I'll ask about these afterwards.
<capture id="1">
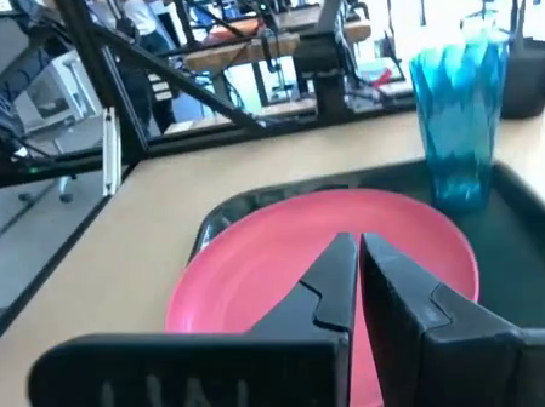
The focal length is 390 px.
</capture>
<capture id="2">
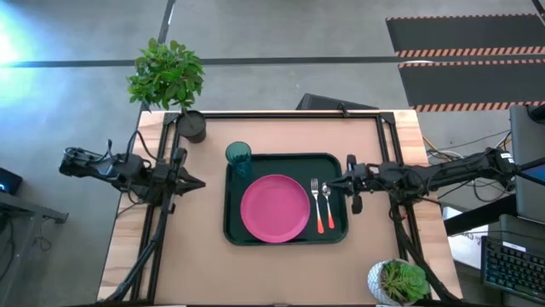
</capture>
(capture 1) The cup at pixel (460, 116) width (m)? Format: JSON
{"value_m": 0.075}
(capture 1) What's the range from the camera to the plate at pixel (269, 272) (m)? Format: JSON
{"value_m": 0.381}
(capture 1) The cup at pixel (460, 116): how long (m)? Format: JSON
{"value_m": 0.170}
